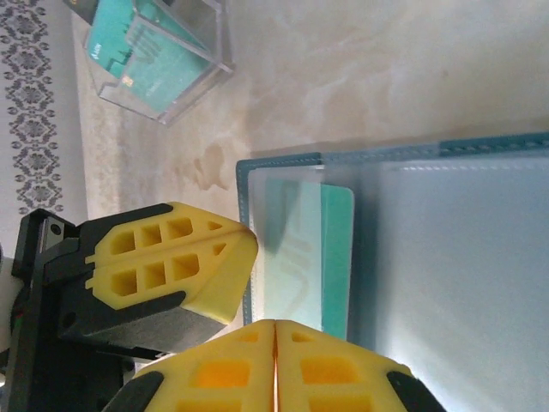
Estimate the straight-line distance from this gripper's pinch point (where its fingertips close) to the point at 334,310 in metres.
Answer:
0.03

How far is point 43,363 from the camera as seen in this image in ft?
0.38

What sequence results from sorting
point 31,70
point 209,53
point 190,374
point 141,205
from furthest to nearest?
point 31,70 > point 141,205 > point 209,53 > point 190,374

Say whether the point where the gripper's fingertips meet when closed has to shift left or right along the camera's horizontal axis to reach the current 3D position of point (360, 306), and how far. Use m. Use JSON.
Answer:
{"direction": "right", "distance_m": 0.029}

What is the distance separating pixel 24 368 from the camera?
116mm

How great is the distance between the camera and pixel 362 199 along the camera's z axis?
0.11 meters

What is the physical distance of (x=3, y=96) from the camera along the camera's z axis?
0.58 m

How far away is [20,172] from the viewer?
1.991 ft

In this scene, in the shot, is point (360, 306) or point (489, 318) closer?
point (489, 318)

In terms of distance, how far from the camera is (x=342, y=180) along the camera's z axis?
119 mm

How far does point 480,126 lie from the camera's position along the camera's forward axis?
0.08 meters

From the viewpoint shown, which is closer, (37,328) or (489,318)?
(489,318)

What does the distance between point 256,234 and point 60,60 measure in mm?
670

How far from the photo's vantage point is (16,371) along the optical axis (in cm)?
11.7

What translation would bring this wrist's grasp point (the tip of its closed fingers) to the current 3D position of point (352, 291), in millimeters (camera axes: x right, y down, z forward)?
(27, -6, 26)

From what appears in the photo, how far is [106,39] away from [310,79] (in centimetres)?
13.0

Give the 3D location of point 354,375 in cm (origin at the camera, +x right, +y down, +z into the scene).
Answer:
(1.6, 3.3, 6.6)

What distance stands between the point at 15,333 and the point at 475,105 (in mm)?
178

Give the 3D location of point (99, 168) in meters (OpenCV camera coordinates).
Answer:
(-0.253, -0.059, 0.485)

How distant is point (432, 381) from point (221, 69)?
16.1cm

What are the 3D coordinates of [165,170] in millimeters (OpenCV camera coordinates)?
(-86, -31, 265)

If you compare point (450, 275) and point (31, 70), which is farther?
point (31, 70)

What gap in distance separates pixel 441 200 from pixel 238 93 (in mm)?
115

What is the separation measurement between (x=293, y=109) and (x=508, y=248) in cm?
9.0

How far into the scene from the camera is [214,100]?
190 mm

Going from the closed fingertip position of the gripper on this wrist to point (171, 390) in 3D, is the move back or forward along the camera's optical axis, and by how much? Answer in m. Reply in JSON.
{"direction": "back", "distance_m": 0.035}

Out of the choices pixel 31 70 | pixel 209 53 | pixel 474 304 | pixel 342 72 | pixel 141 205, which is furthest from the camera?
pixel 31 70
